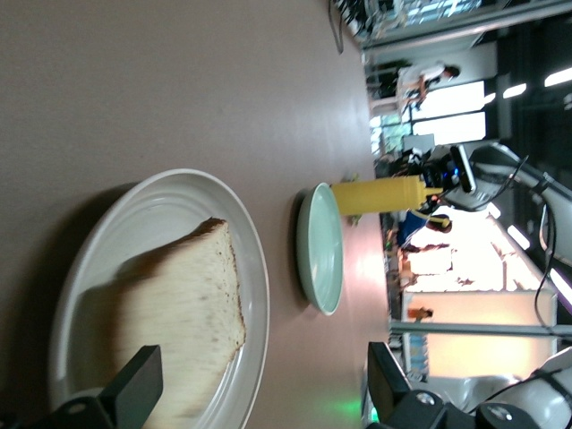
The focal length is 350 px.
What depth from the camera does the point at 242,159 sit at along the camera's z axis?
14.06 inches

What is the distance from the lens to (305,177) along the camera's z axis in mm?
554

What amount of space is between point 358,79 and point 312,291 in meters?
1.00

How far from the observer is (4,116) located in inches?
6.00

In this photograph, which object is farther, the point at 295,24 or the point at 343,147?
the point at 343,147

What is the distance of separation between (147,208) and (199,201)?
4.9 cm

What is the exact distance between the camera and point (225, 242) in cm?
27.1

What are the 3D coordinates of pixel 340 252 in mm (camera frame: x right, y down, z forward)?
(100, 69, 634)

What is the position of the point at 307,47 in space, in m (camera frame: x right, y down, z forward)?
(0.039, -0.304, 0.630)

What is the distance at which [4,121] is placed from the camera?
15.2 cm

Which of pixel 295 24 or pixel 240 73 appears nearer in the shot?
pixel 240 73

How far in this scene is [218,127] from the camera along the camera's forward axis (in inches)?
12.61

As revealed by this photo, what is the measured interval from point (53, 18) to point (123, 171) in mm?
83

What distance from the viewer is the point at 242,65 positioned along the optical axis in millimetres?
375

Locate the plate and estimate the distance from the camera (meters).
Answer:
(260, 269), 0.313 meters

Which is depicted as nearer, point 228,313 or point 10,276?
point 10,276

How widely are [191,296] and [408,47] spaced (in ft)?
4.64

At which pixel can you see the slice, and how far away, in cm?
[184, 318], 22.2 cm

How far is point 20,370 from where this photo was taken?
14.9 cm
